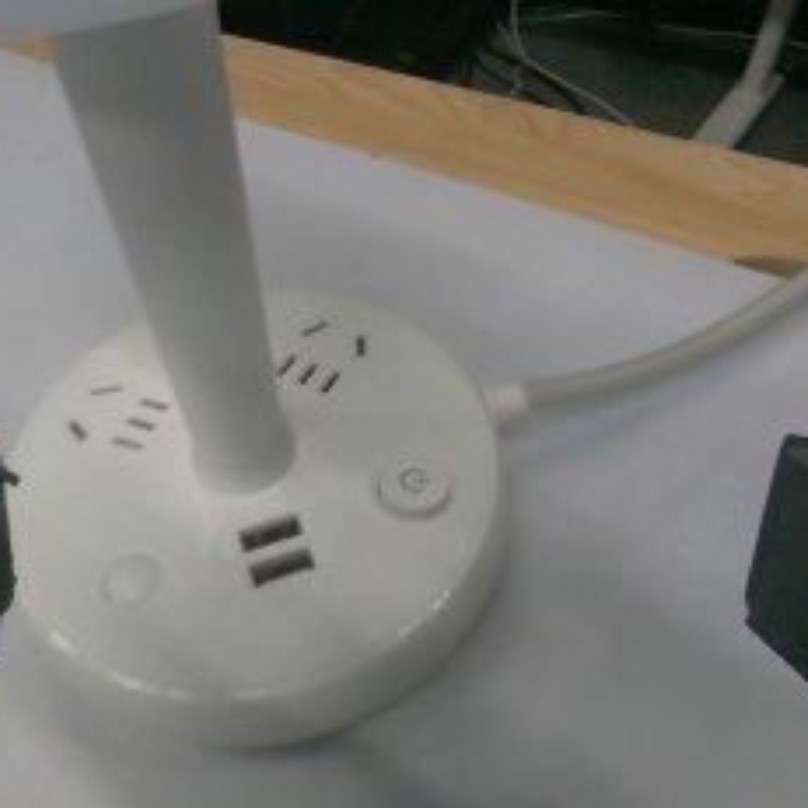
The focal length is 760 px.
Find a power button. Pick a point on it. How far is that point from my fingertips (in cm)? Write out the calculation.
Where the fingertips would meet: pixel (359, 463), depth ≈ 11.2 cm
Power button: pixel (410, 480), depth ≈ 16.4 cm
Ahead = object depth - fingertip depth = 16.4 - 11.2 = 5.2 cm
Right of the fingertips ≈ 1.5 cm
Down from the fingertips ≈ 0.7 cm
Distance = sqrt(ahead^2 + right^2 + down^2) = sqrt(5.2^2 + 1.5^2 + 0.7^2) = 5.5 cm
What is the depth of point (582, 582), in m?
0.18
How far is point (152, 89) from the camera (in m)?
0.10
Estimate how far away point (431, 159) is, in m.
0.34
